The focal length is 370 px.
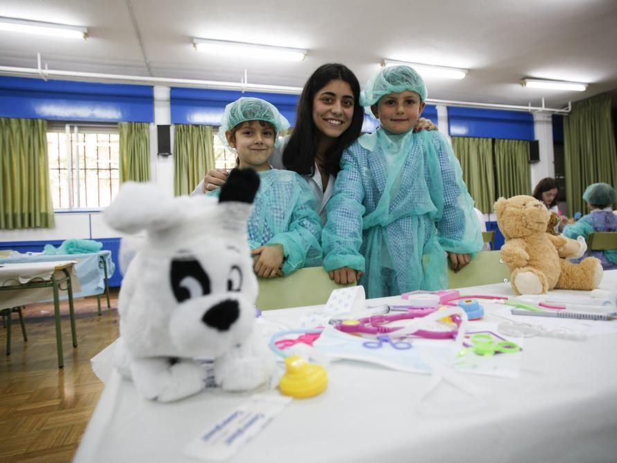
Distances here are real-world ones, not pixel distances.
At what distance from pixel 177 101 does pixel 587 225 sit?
512 centimetres

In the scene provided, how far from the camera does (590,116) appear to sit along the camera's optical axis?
21.3 ft

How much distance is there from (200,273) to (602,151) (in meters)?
8.07

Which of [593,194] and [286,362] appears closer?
[286,362]

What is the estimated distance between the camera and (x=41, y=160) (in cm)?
484

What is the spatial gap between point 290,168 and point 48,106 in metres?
4.93

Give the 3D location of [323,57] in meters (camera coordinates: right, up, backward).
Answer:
(0.18, 2.20, -4.70)

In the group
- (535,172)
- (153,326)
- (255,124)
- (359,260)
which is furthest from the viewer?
(535,172)

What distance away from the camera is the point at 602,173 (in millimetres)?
6422

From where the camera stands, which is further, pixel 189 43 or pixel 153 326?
pixel 189 43

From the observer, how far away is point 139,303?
16.2 inches

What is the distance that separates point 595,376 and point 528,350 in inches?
3.9

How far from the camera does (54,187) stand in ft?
16.6

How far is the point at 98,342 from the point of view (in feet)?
9.41

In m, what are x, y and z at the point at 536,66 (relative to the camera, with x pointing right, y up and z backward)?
(3.16, 2.28, -5.11)

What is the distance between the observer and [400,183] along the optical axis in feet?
4.18

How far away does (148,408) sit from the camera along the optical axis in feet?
1.40

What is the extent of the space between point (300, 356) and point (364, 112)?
128 cm

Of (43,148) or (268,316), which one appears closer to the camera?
(268,316)

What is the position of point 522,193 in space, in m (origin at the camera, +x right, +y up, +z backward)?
(4.03, 0.72, -6.94)

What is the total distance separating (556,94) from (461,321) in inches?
283

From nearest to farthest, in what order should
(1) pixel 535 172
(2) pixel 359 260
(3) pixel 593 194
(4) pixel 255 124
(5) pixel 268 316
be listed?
(5) pixel 268 316, (2) pixel 359 260, (4) pixel 255 124, (3) pixel 593 194, (1) pixel 535 172

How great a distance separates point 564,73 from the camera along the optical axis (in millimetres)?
5342
